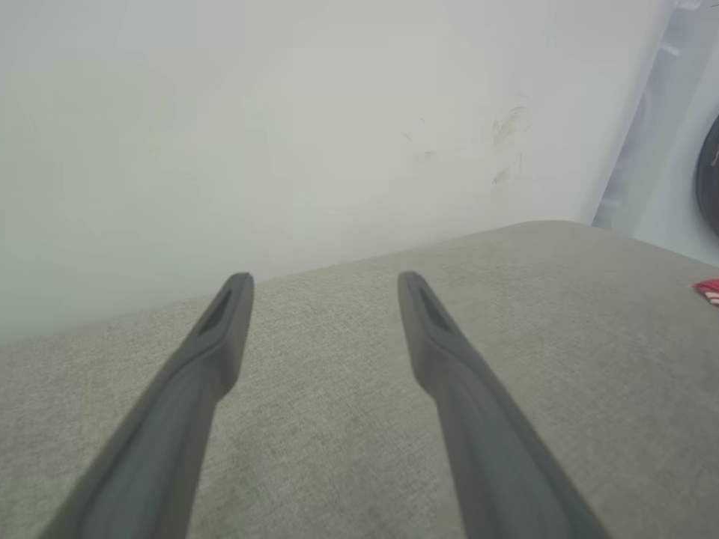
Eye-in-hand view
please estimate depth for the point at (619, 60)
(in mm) About 713 mm.
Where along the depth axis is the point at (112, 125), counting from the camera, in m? It's roughly 0.313 m from the lens.
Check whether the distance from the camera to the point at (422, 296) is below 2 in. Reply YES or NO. NO
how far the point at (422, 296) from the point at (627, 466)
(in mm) ~154 mm
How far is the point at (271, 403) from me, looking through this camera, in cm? About 18.5 cm.
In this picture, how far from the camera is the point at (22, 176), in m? That's 0.288 m.
